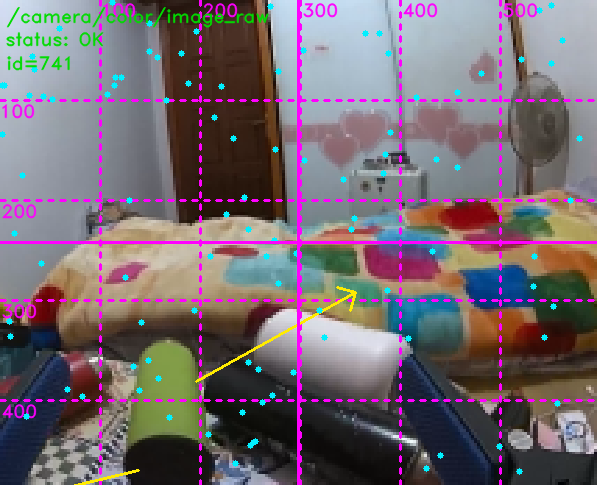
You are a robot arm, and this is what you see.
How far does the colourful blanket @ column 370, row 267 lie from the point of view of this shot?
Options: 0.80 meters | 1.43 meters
0.80 meters
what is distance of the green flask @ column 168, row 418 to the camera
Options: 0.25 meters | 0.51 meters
0.25 meters
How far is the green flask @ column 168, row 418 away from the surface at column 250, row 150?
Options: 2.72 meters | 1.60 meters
2.72 meters
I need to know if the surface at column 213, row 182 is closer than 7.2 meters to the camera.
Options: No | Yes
Yes
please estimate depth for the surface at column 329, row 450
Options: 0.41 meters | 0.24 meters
0.24 meters
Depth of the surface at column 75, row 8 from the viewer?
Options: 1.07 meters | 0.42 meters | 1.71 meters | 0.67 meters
1.71 meters
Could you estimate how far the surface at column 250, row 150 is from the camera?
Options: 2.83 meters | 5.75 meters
2.83 meters
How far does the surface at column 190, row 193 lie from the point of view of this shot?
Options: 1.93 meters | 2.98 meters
2.98 meters
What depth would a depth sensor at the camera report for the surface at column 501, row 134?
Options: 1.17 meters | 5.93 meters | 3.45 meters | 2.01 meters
2.01 meters
